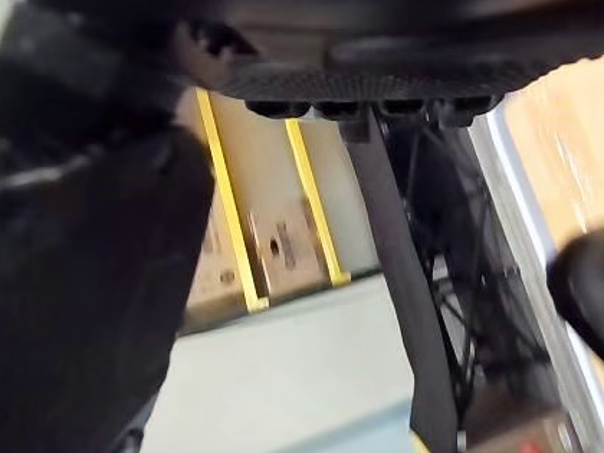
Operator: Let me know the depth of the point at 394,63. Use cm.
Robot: The depth is 6.1 cm.
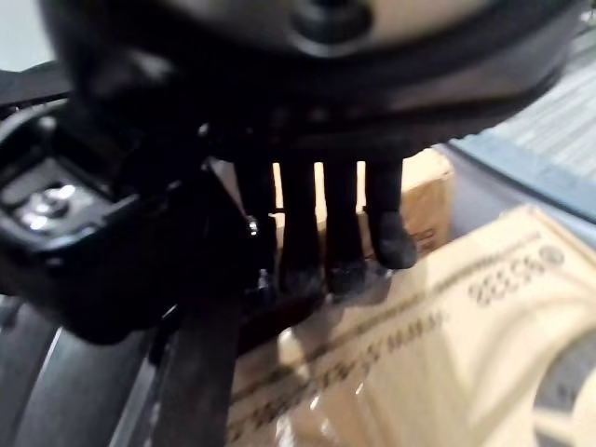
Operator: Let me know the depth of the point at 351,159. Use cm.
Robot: The depth is 6.8 cm.
